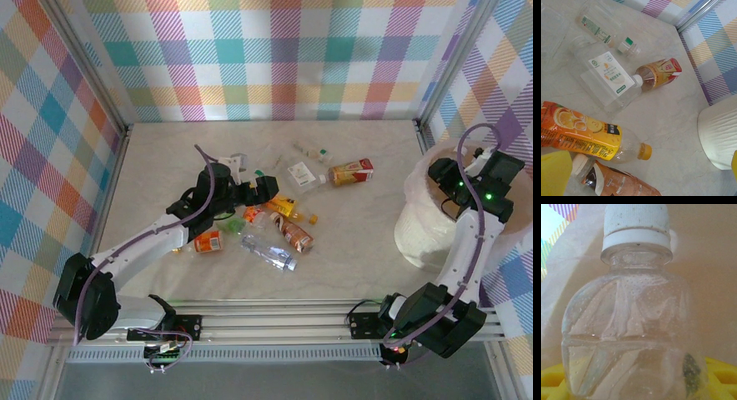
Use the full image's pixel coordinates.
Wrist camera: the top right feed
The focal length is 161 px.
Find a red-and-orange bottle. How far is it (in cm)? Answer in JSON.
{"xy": [660, 72], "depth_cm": 40.4}
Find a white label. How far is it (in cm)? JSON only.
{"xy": [605, 75], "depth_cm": 30.4}
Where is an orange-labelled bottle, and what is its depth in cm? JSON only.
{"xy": [575, 132], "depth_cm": 22.1}
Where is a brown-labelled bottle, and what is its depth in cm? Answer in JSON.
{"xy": [617, 183], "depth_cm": 24.2}
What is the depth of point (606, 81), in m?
0.30
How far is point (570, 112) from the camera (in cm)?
23.0
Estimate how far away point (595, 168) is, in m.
0.24
